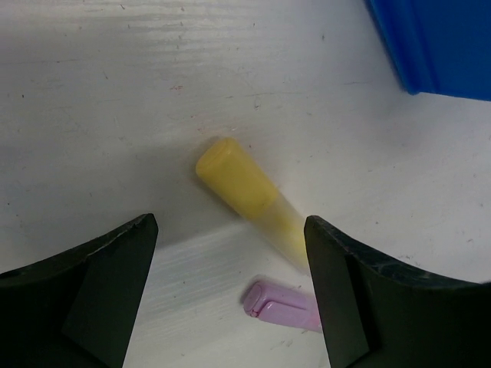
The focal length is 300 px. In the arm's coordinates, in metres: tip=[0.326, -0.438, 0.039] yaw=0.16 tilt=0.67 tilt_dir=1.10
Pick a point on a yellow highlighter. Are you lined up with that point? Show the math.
Yellow highlighter: pixel (227, 169)
Going straight down, the gripper lands at: (216, 207)
Offset right in the image ≈ -0.001 m
Offset up in the image ≈ 0.026 m
Image right, in the arm's axes = (cos(yaw), sin(yaw)) = (cos(0.16), sin(0.16)) = (0.987, 0.159)
Image up, in the arm's axes = (-sin(yaw), cos(yaw)) = (-0.159, 0.987)
Move = offset right * image right + offset up * image up = -0.001 * (0.987, 0.159) + 0.026 * (-0.159, 0.987) = (-0.005, 0.026) m
Goal = tip + move = (0.326, -0.438) + (-0.005, 0.026) = (0.321, -0.412) m
Length of the move = sqrt((-0.005)^2 + 0.026^2) = 0.026 m
Lined up (within 0.02 m)? 0.026 >= 0.02, so no
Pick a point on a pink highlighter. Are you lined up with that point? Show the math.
Pink highlighter: pixel (270, 302)
Going straight down, the gripper lands at: (216, 207)
Offset right in the image ≈ 0.028 m
Offset up in the image ≈ -0.065 m
Image right, in the arm's axes = (cos(yaw), sin(yaw)) = (cos(0.16), sin(0.16)) = (0.987, 0.159)
Image up, in the arm's axes = (-sin(yaw), cos(yaw)) = (-0.159, 0.987)
Move = offset right * image right + offset up * image up = 0.028 * (0.987, 0.159) + (-0.065) * (-0.159, 0.987) = (0.038, -0.060) m
Goal = tip + move = (0.326, -0.438) + (0.038, -0.060) = (0.364, -0.498) m
Length of the move = sqrt(0.038^2 + (-0.060)^2) = 0.071 m
Lined up (within 0.02 m)? 0.071 >= 0.02, so no
